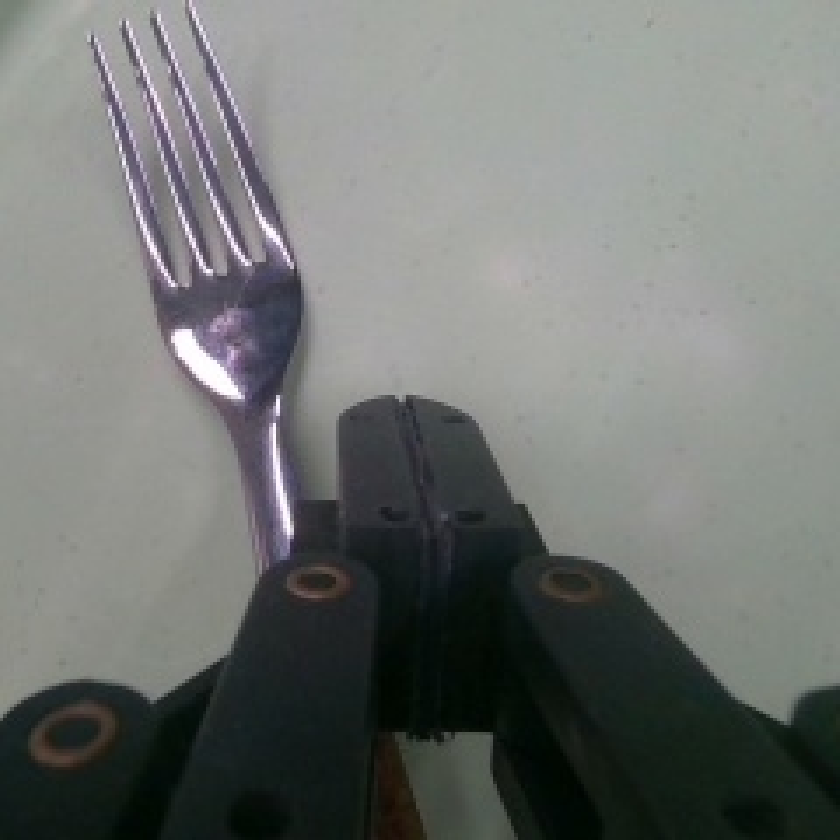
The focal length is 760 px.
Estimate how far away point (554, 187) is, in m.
0.126
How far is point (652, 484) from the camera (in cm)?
11.1
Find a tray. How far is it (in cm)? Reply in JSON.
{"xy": [673, 229], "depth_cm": 12.1}
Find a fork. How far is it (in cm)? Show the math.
Pixel: (225, 295)
Opposite edges: (156, 308), (292, 263)
Size in the image = √((292 − 156)² + (308 − 263)²) = 143 px
Actual size ≈ 2.4 cm
Depth = focal length × actual size / size in the image = 760 × 2.4 / 143 = 12.8 cm
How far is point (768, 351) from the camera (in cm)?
11.4
